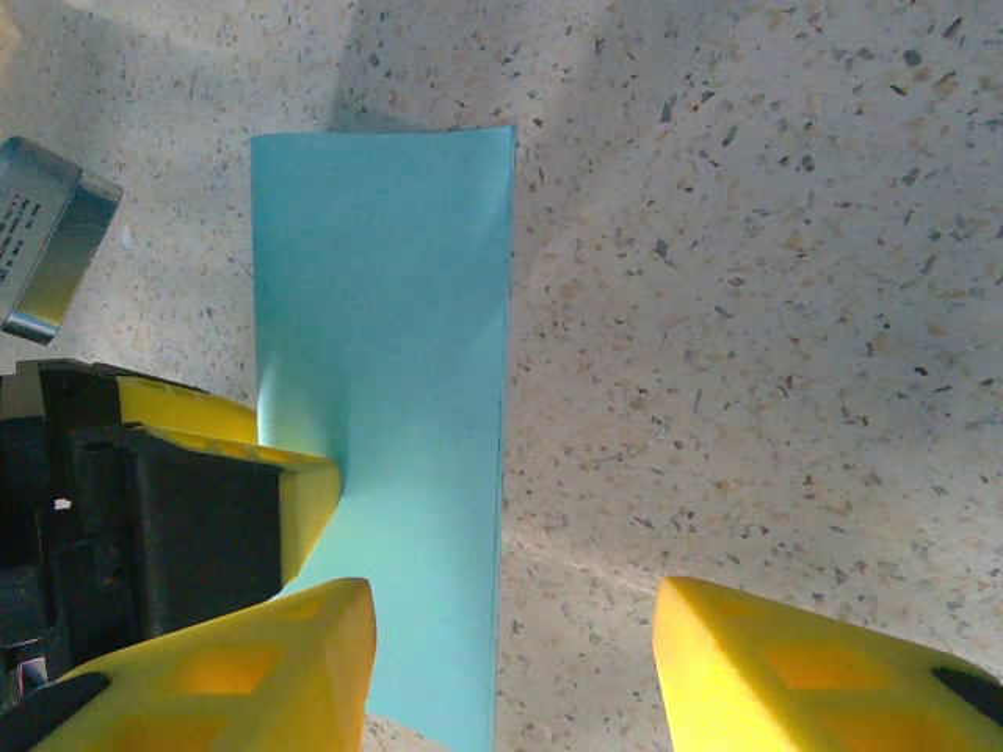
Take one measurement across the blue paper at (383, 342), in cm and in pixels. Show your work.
Actual span ≈ 19.7 cm
Opposite edges: (383, 135), (383, 713)
Span in pixels = 713 - 135 = 578 px
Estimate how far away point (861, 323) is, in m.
0.126
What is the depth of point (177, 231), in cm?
25.7
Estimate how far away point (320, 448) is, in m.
0.212
